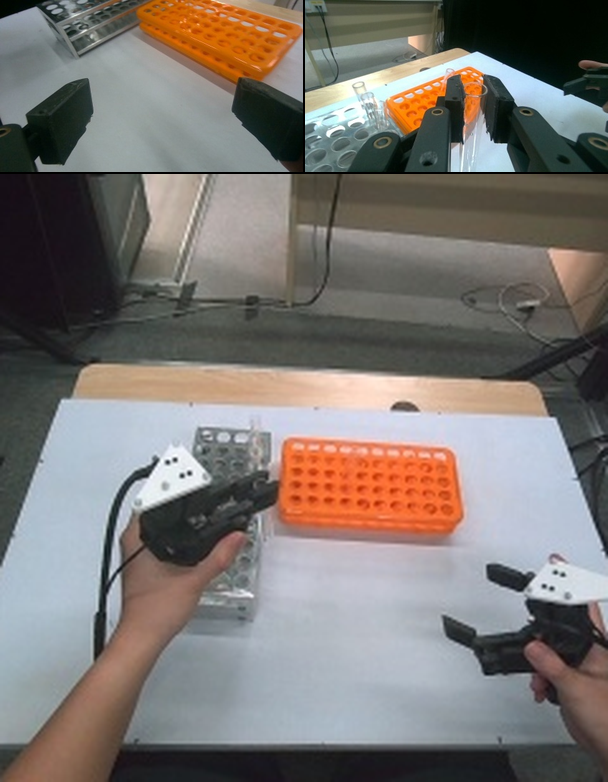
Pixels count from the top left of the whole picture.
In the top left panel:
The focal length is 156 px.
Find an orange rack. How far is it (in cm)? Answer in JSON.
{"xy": [228, 39], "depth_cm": 21.7}
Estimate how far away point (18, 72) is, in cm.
27.9
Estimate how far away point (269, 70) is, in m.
0.182
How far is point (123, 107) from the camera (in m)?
0.217
